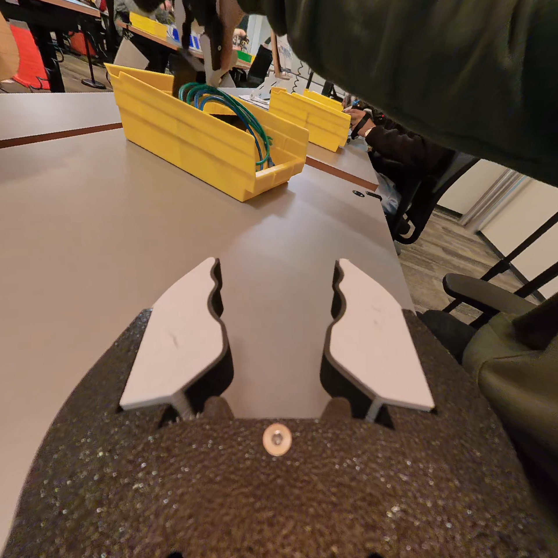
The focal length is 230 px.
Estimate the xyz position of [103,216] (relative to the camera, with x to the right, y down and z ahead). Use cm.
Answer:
(-20.1, -7.1, 26.7)

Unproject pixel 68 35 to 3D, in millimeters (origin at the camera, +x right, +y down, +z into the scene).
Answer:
(-3120, -3601, 3464)

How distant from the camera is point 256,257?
297mm

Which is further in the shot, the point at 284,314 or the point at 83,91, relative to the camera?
the point at 83,91

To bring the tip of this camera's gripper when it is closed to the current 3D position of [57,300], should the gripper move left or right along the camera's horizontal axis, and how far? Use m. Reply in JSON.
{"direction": "left", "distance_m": 0.174}

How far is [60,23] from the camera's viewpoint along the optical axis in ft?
4.574

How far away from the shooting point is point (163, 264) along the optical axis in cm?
24.3

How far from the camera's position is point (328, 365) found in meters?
0.071

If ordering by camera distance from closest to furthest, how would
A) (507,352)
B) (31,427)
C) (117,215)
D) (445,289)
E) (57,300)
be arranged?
(31,427)
(57,300)
(117,215)
(507,352)
(445,289)

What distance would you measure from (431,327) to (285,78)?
1.172 metres

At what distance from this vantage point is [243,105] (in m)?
0.487

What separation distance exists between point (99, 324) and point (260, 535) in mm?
197

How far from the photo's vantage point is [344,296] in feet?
0.313

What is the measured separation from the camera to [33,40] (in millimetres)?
2123

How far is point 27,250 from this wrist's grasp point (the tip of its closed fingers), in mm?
232

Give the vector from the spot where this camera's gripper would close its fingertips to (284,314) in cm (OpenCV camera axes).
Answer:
(0.7, 4.8, 9.9)

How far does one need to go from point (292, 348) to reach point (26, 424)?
0.177m

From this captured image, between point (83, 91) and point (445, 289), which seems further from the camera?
point (83, 91)

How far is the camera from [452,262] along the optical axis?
235.5 centimetres

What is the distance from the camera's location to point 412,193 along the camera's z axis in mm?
1052

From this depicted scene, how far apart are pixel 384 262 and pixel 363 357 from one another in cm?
35.4

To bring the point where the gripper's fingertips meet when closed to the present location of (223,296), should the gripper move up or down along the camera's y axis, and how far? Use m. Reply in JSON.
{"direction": "down", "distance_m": 0.029}

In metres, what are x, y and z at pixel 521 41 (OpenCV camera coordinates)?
(0.214, -0.209, 0.207)

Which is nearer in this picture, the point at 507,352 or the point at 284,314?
the point at 284,314

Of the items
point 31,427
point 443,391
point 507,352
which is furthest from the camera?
point 507,352

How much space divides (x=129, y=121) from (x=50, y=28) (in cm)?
188.6

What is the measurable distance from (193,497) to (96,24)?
545.1cm
